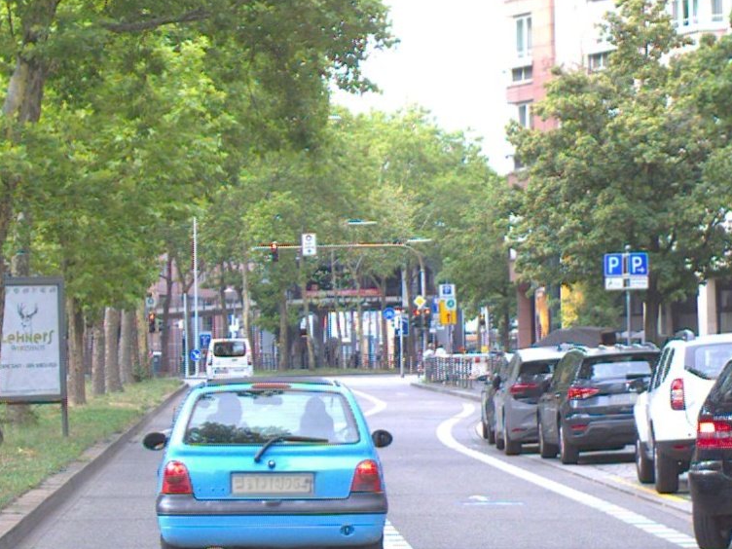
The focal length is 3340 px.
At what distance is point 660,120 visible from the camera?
68.3m

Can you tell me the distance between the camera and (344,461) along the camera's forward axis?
22.1 m

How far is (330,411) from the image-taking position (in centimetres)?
2213

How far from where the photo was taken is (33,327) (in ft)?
151

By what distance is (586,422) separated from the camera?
43830mm

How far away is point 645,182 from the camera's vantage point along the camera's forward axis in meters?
68.7

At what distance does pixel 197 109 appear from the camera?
6704 centimetres

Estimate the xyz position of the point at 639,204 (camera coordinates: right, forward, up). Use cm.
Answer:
(558, 6868, 142)

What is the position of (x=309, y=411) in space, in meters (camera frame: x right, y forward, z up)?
(-0.38, 22.17, -0.90)

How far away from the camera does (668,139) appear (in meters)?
69.1

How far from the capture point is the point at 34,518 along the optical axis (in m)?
28.5
